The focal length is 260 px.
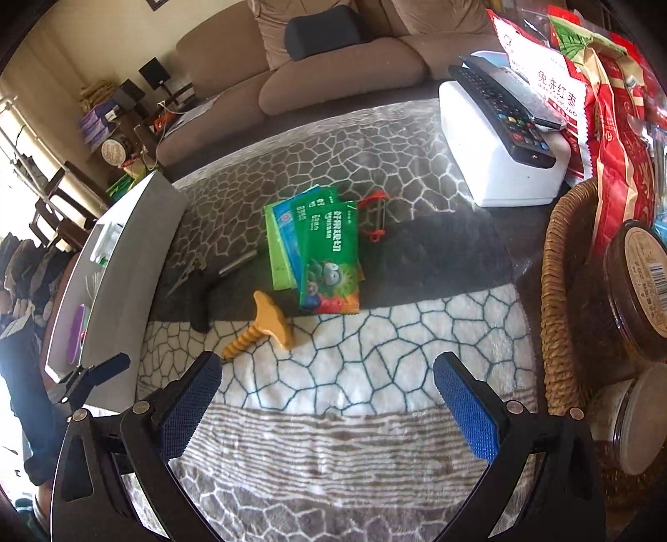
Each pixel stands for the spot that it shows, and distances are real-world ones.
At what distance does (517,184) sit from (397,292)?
0.17 m

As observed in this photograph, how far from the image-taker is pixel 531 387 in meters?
0.14

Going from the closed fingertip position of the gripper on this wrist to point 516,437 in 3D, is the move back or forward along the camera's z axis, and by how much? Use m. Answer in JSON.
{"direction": "back", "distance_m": 0.082}

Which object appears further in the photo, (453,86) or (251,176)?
(251,176)

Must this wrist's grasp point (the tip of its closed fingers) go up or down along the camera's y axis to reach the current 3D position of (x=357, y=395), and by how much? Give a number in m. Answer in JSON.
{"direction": "down", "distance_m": 0.062}

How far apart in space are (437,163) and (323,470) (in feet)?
1.16

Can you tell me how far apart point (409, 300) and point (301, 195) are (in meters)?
0.18

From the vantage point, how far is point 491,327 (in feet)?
0.60

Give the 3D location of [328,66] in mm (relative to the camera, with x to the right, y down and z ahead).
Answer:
(2, -769, 709)

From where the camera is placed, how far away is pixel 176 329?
0.30 metres

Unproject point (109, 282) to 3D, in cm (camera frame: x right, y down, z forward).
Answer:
(-30.1, 0.8, 25.9)

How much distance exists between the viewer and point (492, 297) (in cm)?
19.4

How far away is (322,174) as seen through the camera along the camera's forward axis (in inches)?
13.81

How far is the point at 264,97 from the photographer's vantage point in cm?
78.3

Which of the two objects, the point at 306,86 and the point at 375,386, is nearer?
the point at 375,386

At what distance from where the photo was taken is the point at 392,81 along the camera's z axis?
2.222 ft

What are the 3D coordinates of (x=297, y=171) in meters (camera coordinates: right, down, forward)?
(-0.048, -0.165, 0.377)

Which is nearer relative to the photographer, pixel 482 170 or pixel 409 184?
pixel 482 170

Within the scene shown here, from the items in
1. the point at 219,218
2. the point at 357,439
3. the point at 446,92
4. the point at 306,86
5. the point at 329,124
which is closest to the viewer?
the point at 357,439

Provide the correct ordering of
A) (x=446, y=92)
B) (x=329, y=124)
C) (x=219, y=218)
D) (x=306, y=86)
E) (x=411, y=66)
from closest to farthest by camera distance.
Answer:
(x=446, y=92)
(x=219, y=218)
(x=329, y=124)
(x=411, y=66)
(x=306, y=86)

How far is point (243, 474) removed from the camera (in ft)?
0.60

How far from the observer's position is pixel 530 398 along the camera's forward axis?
14.1 centimetres

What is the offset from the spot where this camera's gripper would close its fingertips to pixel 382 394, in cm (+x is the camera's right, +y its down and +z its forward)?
(4.3, 5.9, 6.0)

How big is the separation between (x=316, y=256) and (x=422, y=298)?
11.2 centimetres

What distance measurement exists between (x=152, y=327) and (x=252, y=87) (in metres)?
1.06

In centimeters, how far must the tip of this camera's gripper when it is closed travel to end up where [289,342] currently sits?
11.0

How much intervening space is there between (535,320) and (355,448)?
7.45 inches
